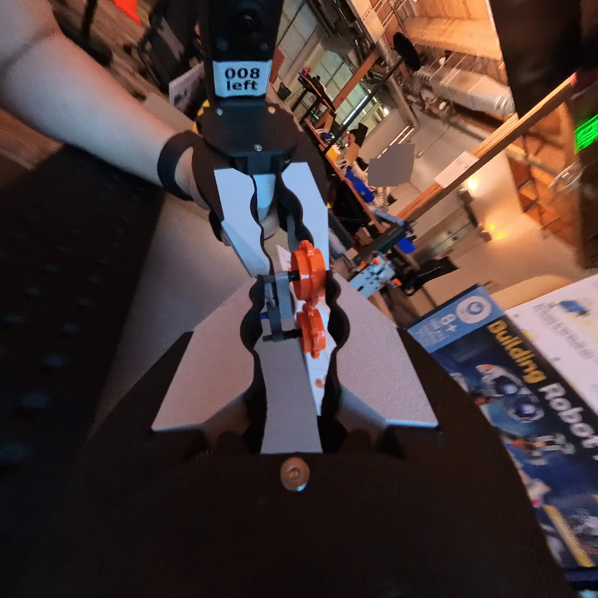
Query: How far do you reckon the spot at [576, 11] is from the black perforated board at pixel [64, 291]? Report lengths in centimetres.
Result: distance from the spot at [576, 11] to the black perforated board at pixel [64, 291] is roughly 405.1 cm
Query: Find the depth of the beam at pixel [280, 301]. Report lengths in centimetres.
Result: The z-distance from the camera to the beam at pixel [280, 301] is 15.5 cm.
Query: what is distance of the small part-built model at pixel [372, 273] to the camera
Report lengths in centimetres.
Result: The distance from the camera to the small part-built model at pixel [372, 273] is 55.3 cm.
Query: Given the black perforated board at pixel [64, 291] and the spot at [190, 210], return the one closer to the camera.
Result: Measured from the camera, the closer of the black perforated board at pixel [64, 291] and the spot at [190, 210] is the black perforated board at pixel [64, 291].
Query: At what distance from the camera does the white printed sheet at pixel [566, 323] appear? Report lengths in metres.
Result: Seen from the camera, the white printed sheet at pixel [566, 323] lies at a depth of 0.415 m.
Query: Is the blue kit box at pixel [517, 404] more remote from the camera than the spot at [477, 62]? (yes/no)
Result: No.
